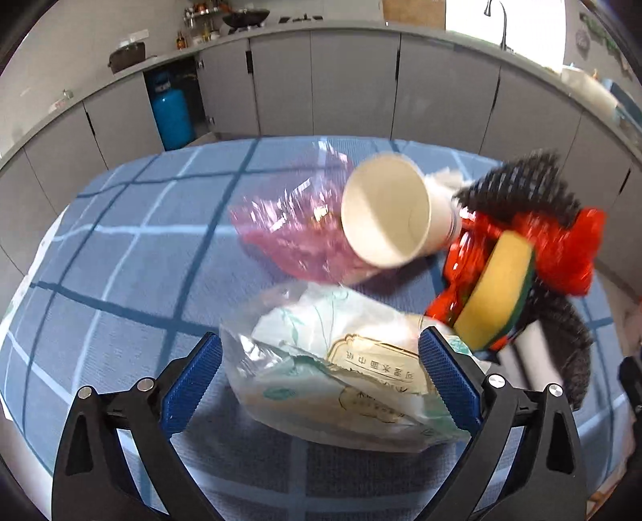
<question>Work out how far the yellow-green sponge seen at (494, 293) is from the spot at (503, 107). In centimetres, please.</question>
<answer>approx. 108.5 cm</answer>
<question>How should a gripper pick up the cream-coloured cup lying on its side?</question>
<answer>Grip it gently around its sides so the thin wall isn't crushed.</answer>
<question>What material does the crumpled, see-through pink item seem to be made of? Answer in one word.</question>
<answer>Plastic</answer>
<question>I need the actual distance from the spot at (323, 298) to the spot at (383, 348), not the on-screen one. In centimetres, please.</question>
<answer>approx. 3.7 cm</answer>
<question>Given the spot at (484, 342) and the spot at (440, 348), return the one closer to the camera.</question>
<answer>the spot at (440, 348)</answer>
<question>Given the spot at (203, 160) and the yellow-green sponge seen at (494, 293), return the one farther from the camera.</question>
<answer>the spot at (203, 160)</answer>
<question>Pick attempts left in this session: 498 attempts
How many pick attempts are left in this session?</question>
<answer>498 attempts</answer>
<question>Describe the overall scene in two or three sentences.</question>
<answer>A pile of assorted items, including a cup, a sponge and crumpled plastic packaging, sits on a table with a blue checked cloth. Two dark gripper fingers with blue pads reach in from the bottom of the view. Grey kitchen cabinets and a counter curve around the background.</answer>
